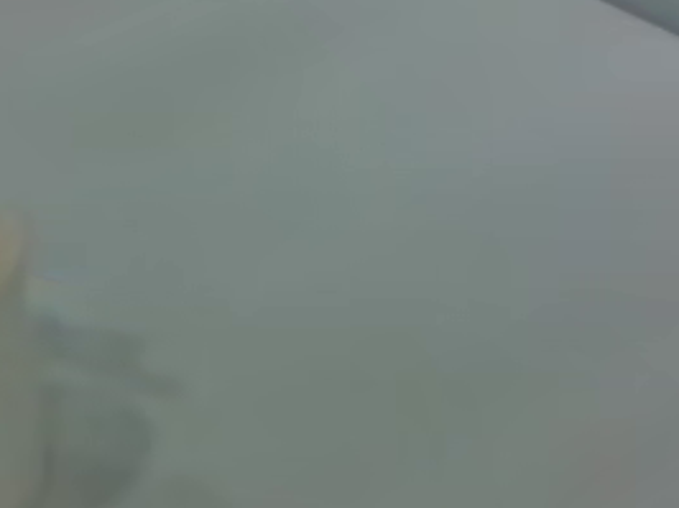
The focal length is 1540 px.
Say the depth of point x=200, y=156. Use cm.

61.4 cm

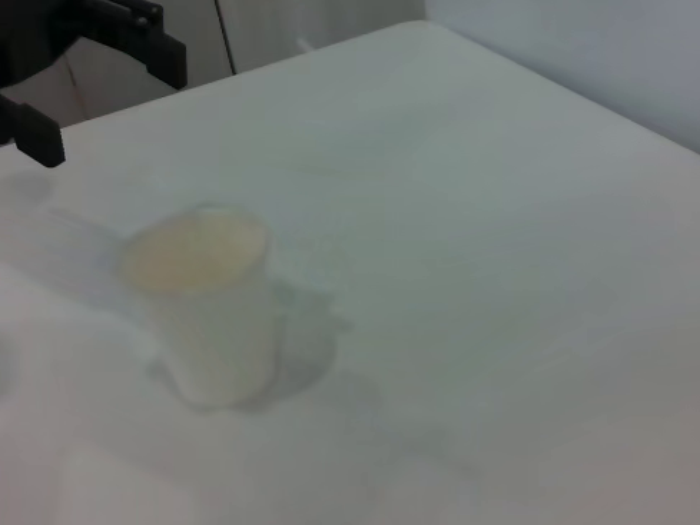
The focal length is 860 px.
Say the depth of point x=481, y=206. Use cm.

57.3 cm

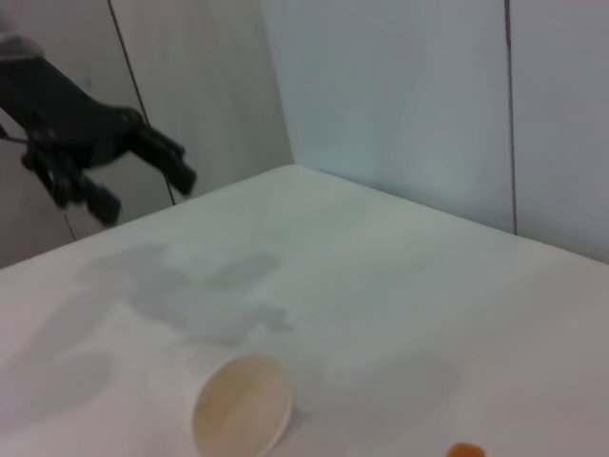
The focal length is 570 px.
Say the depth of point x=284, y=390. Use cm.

40.8 cm

